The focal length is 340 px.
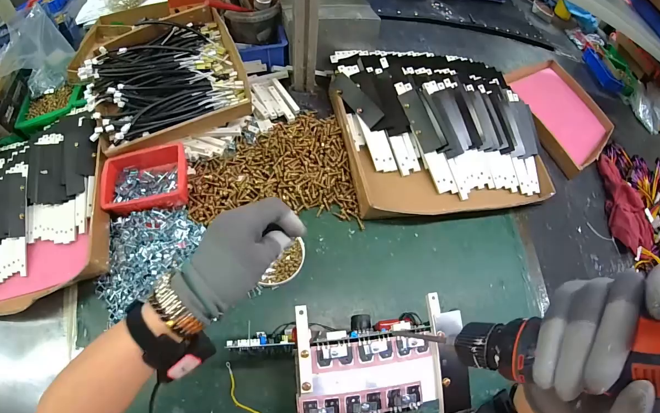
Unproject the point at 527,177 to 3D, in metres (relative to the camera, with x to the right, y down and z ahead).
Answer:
(0.413, -0.068, 0.615)

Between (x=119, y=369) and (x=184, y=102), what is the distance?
438mm

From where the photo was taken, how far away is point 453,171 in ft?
1.921

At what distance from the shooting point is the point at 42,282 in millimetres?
404

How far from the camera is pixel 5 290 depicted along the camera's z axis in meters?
0.390

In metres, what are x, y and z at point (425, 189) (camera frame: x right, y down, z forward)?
(0.169, -0.031, 0.582)

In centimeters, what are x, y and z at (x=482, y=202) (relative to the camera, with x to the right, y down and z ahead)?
(28.5, -1.2, 58.7)

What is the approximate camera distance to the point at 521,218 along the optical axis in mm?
592

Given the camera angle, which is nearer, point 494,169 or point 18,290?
point 18,290

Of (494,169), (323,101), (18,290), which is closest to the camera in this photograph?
(18,290)

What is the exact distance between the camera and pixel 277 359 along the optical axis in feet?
1.439

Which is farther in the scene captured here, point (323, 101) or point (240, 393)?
point (323, 101)

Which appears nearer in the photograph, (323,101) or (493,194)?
(493,194)

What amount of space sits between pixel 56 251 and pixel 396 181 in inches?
23.50

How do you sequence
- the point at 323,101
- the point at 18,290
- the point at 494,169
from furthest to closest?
the point at 323,101, the point at 494,169, the point at 18,290

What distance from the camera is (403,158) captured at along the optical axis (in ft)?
1.954

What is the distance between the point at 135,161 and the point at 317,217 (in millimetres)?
326

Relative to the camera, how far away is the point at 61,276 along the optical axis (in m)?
0.414

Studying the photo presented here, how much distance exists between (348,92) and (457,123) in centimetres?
21.1

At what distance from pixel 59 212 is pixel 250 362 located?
0.419 metres

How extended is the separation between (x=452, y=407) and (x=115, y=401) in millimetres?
353

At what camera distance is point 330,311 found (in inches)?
18.68

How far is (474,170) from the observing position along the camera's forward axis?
60.1 centimetres
